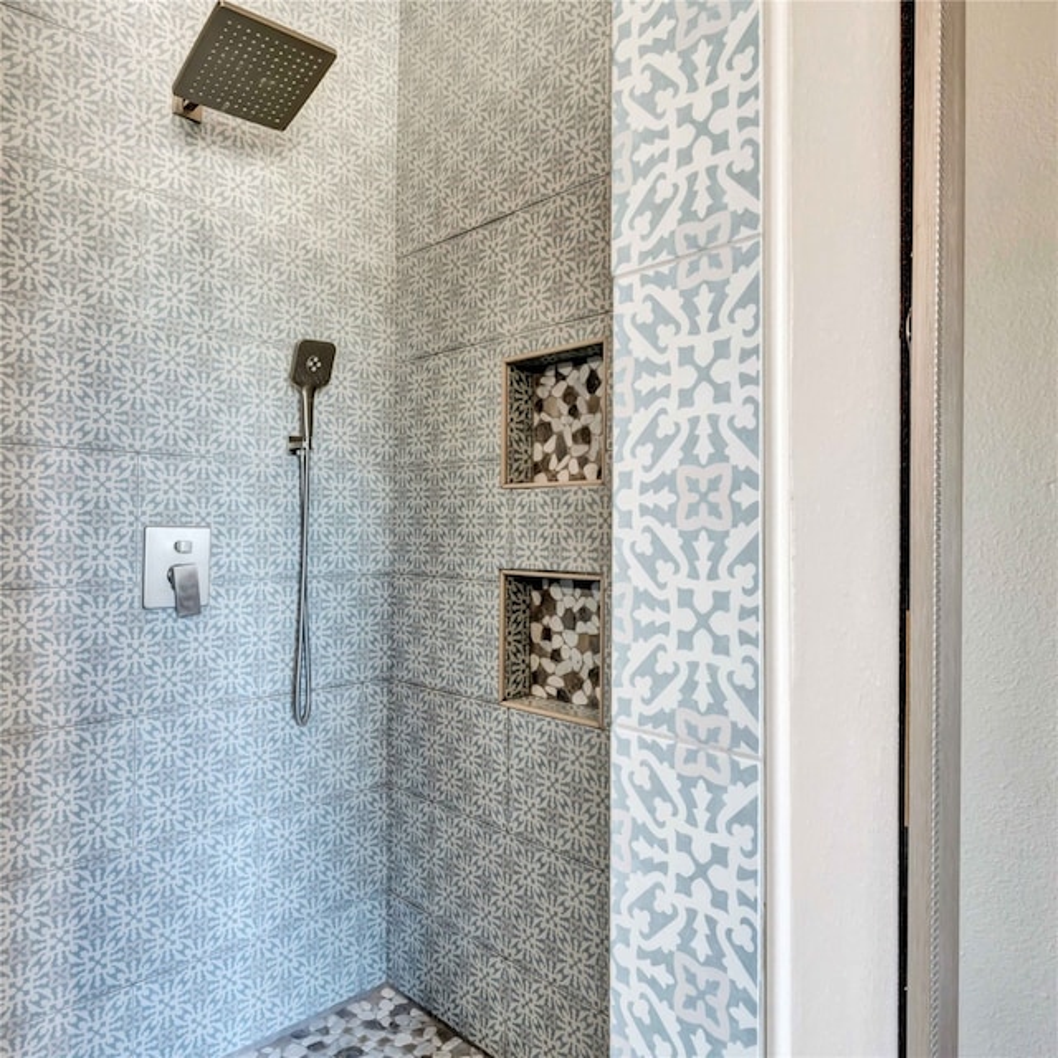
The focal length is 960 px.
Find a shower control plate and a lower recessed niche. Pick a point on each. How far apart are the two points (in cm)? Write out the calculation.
Shower control plate: at (171, 556), depth: about 198.0 cm
Lower recessed niche: at (552, 643), depth: about 207.9 cm
Difference across the image: about 80.9 cm
Depth difference = 207.9 - 198.0 = 9.9 cm
Straight-line distance = sqrt(difference across the image^2 + depth difference^2) = sqrt(80.9^2 + 9.9^2) = 81.5 cm
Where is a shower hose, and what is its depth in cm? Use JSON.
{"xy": [301, 642], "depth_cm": 215.7}
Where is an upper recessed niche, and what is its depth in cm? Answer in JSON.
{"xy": [554, 417], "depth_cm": 209.2}
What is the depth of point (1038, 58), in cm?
124.9
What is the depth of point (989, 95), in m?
1.26
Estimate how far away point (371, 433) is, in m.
2.32
